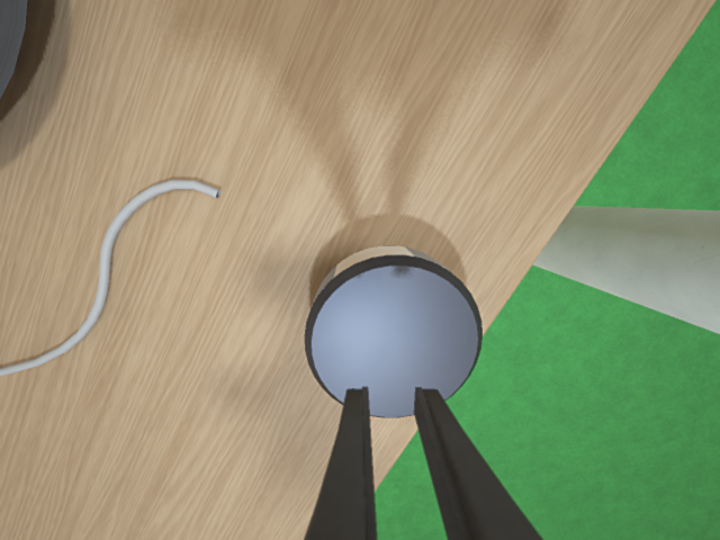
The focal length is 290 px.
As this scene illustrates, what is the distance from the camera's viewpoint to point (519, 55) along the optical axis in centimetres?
13.7

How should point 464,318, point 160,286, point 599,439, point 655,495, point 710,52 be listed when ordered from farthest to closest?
point 655,495 > point 599,439 > point 710,52 > point 160,286 > point 464,318

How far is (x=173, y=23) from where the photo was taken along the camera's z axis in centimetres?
13.1

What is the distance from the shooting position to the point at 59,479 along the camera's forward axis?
19.0 cm

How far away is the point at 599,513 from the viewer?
1.167 metres

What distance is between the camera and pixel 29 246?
0.503 ft

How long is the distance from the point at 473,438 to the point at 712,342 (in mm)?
879

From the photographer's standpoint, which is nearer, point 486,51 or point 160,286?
point 486,51

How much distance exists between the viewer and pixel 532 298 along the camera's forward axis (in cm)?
93.7

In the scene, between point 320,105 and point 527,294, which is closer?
point 320,105

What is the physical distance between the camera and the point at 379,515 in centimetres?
114.5

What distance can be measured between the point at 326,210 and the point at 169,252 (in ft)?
0.289

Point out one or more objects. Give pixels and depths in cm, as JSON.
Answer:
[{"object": "can", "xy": [392, 329], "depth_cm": 13.1}]

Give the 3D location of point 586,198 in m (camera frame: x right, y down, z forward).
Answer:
(0.678, -0.214, 0.863)

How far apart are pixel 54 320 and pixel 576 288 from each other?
1163 millimetres

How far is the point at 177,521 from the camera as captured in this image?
0.201 meters

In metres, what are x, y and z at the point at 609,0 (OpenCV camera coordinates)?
(0.114, -0.123, 0.132)

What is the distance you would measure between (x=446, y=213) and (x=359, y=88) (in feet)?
0.246
